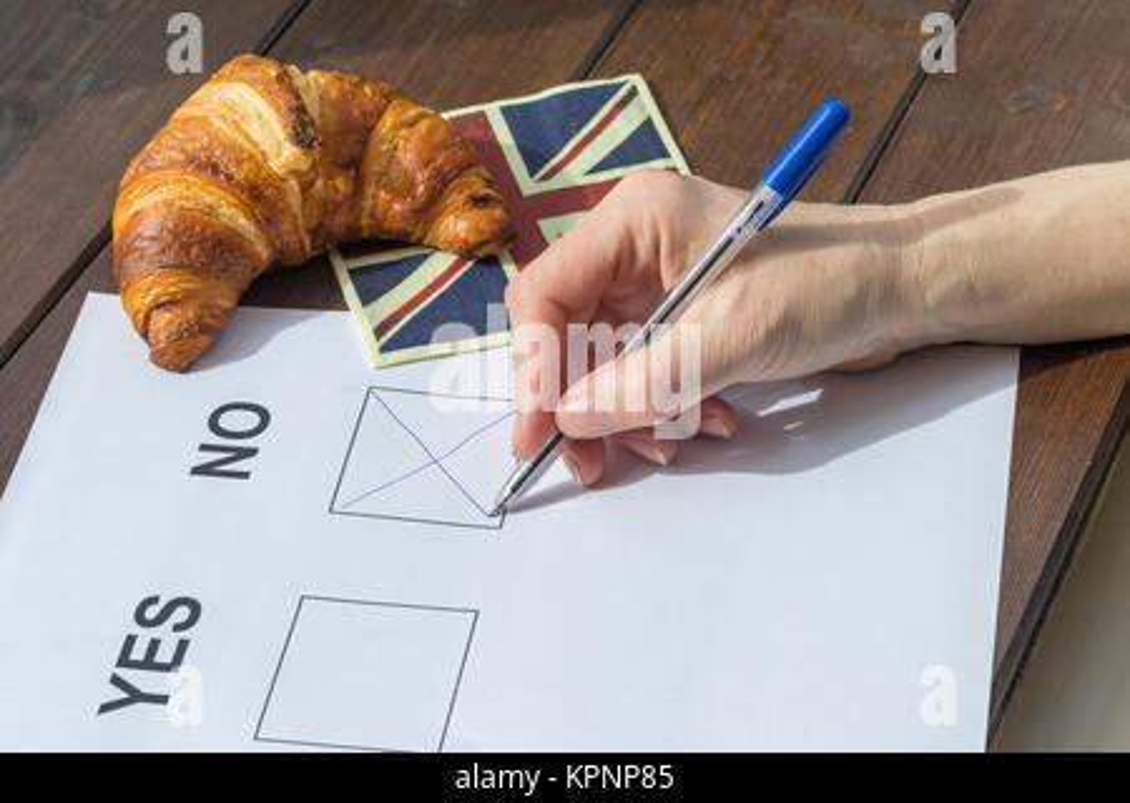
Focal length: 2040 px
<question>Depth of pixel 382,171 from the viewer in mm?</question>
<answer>588 mm.</answer>
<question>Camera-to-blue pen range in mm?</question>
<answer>539 mm.</answer>
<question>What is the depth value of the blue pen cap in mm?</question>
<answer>528 mm.</answer>
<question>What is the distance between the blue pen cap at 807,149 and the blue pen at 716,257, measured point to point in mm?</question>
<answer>37 mm.</answer>
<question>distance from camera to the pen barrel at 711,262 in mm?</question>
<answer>539 mm.</answer>
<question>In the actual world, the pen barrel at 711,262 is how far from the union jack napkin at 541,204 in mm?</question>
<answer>86 mm.</answer>
